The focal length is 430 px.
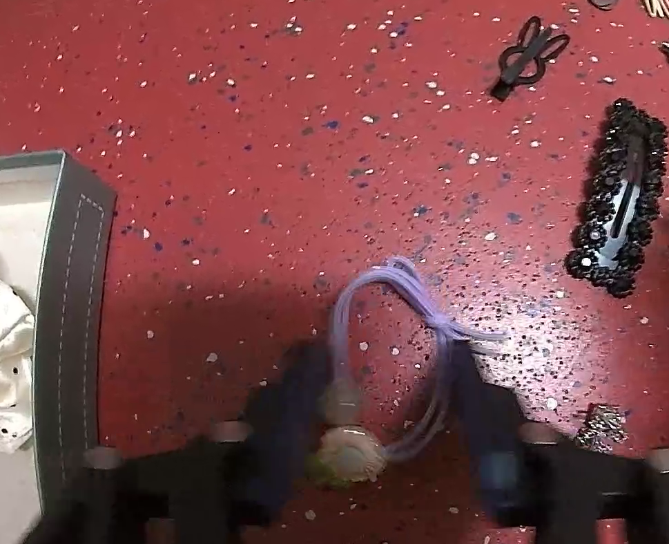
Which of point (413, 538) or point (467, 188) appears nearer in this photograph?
point (413, 538)

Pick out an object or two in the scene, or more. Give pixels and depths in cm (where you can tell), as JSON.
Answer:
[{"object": "red table", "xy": [244, 81], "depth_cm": 16.0}, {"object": "lilac hair tie", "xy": [382, 323]}, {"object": "grey box", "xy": [71, 289], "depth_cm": 12.7}]

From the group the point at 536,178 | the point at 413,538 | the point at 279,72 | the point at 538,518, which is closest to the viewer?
the point at 538,518

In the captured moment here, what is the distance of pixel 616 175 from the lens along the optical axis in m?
0.126

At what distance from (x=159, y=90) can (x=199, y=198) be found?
60mm

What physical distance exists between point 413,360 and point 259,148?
92mm

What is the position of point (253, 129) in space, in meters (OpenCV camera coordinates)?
(-0.032, -0.053, 0.154)

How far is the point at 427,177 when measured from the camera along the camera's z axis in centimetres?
14.2

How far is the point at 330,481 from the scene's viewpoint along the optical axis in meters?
0.123

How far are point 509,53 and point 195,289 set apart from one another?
0.154 meters

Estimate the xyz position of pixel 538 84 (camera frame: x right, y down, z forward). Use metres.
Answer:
(0.082, -0.076, 0.147)

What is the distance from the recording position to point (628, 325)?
123 millimetres

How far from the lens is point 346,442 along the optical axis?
119mm

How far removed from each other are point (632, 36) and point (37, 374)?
0.932 feet

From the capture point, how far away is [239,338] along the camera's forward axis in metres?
0.138

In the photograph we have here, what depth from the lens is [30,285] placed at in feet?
0.479

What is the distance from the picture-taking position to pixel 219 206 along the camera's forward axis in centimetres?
14.8
